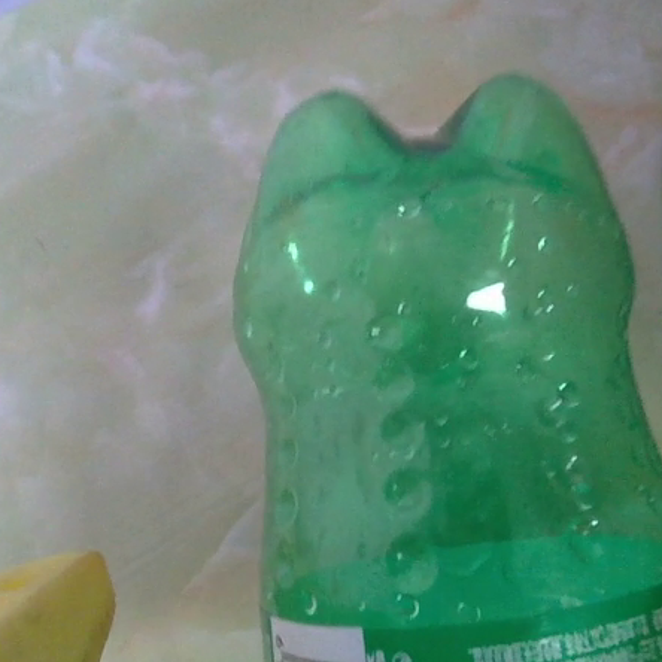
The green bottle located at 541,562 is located 3.7 cm from the end effector's fingertips.
